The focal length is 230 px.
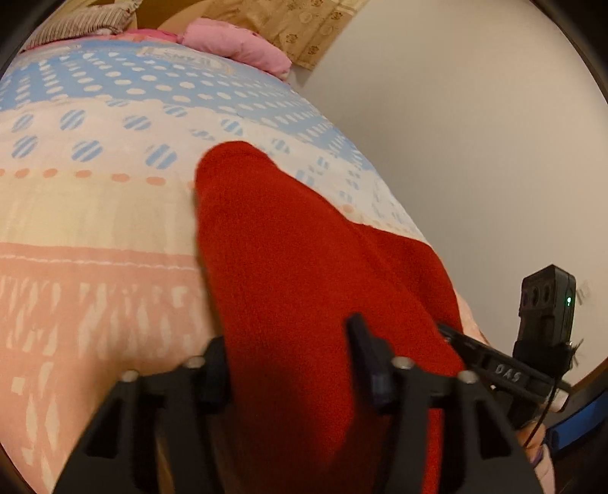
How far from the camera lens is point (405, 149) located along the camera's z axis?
4.116ft

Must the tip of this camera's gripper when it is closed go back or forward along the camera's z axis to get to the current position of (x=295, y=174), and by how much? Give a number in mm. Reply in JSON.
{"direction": "forward", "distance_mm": 119}

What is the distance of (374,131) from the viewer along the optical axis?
56.35 inches

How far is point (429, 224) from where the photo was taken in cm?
116.8

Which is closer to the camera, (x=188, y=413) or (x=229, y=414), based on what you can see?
(x=188, y=413)

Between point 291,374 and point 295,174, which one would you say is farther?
point 295,174

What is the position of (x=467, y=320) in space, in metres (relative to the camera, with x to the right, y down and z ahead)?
(0.337, 0.120, 0.357)

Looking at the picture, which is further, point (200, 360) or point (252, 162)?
point (252, 162)

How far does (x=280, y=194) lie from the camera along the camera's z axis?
0.127m

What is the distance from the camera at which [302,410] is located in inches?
2.80

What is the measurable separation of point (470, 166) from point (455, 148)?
0.486 ft

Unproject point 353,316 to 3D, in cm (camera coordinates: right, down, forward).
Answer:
(2.7, 2.7, 10.5)

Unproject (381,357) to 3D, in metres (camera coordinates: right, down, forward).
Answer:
(0.033, 0.039, 0.081)

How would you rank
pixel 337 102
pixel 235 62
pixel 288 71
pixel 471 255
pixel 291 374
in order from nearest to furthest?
pixel 291 374 < pixel 235 62 < pixel 288 71 < pixel 471 255 < pixel 337 102

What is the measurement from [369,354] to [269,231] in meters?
0.070

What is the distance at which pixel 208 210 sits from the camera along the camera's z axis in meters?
0.124

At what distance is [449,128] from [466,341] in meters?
1.434

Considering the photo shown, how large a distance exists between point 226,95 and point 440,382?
0.459 metres

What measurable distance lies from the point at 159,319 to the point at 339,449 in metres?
0.098

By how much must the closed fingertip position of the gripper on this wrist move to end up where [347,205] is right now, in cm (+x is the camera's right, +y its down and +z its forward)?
(6.2, -10.1, 14.4)

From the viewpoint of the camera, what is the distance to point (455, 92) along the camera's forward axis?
0.899 meters

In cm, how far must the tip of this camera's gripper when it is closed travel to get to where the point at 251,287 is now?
4.7

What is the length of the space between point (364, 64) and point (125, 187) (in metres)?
1.967

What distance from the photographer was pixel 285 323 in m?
0.085

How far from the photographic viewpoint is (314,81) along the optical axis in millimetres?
1357

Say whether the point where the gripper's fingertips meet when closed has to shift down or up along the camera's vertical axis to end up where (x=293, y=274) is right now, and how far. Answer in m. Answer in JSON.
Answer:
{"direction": "up", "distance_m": 0.028}

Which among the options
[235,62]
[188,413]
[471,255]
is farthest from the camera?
[471,255]
